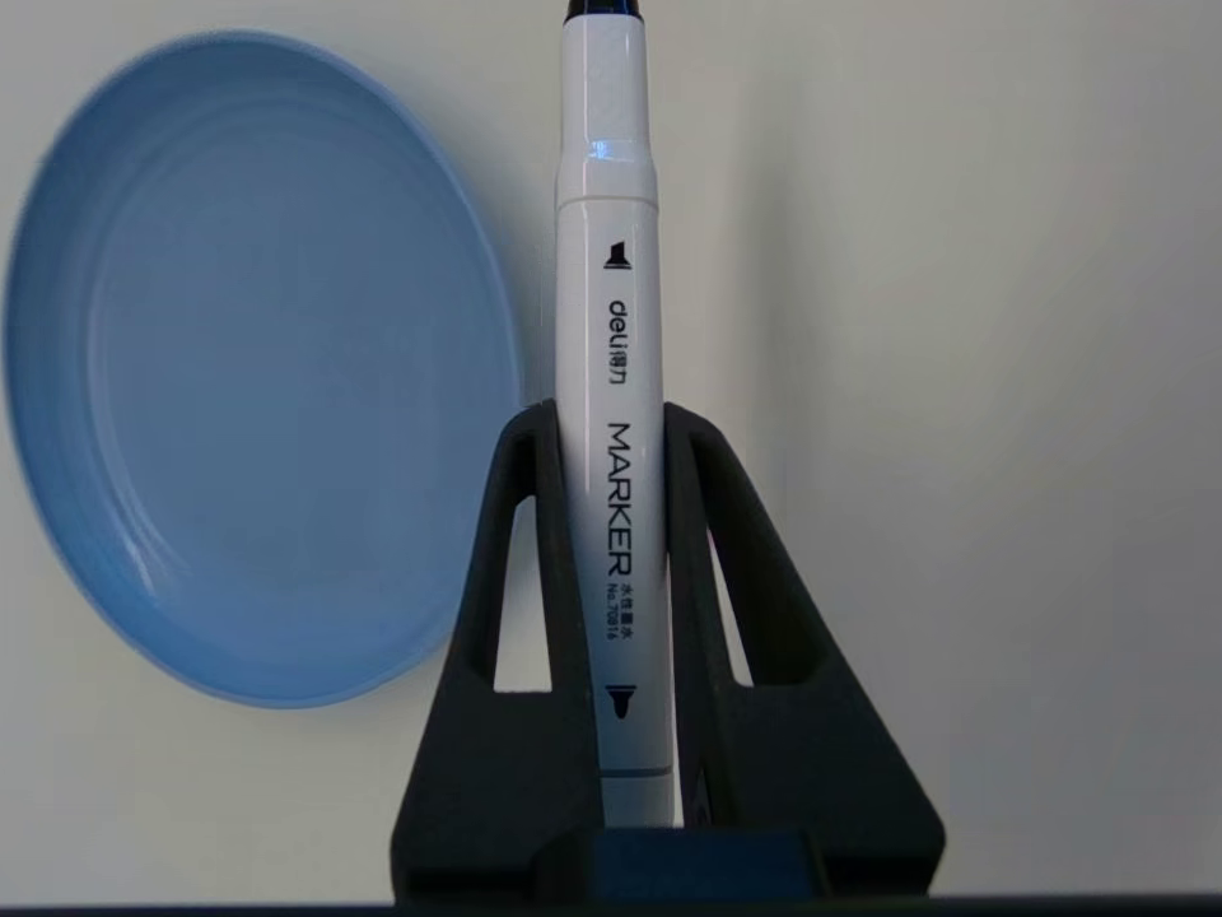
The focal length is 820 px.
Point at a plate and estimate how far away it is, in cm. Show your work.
Location: (262, 354)
Edges: (160, 664), (347, 65)
Span in pixels = √((347 − 160)² + (664 − 65)²) = 628 px
True span ≈ 20.0 cm
Distance from the camera = focal length × true span ÷ span in pixels = 820 × 20.0 ÷ 628 = 26.1 cm
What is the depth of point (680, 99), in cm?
21.1
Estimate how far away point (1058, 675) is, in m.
0.193
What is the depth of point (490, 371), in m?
0.238
